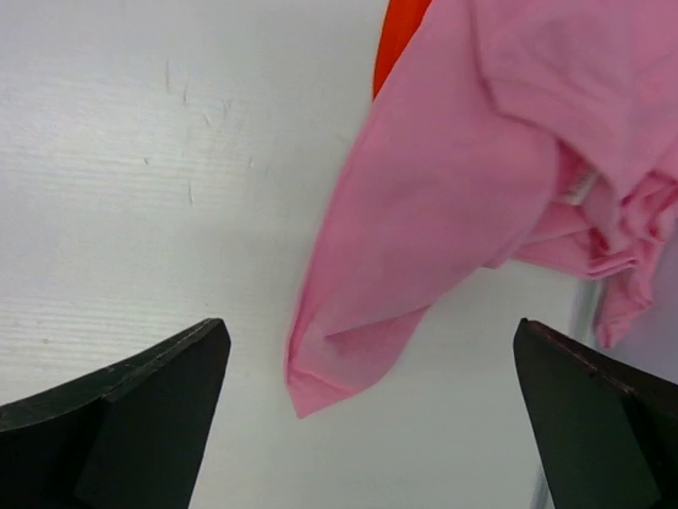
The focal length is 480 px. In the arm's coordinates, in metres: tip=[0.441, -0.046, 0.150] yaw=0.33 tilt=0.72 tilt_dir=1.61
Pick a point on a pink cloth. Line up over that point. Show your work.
Pink cloth: at (536, 82)
Where the gripper would land: (314, 259)
Error right in the picture: about 0.117 m
Error up in the picture: about 0.096 m
Picture right, in the arm's axes = (cos(yaw), sin(yaw)) = (cos(0.33), sin(0.33)) = (0.946, 0.324)
Picture up, in the arm's axes = (-sin(yaw), cos(yaw)) = (-0.324, 0.946)
Move = error right * picture right + error up * picture up = 0.117 * (0.946, 0.324) + 0.096 * (-0.324, 0.946) = (0.080, 0.129) m
New position = tip + move = (0.441, -0.046) + (0.080, 0.129) = (0.521, 0.083) m
Length of the move = sqrt(0.080^2 + 0.129^2) = 0.152 m
Lined up to begin with (within 0.02 m)? 0.152 >= 0.02, so no
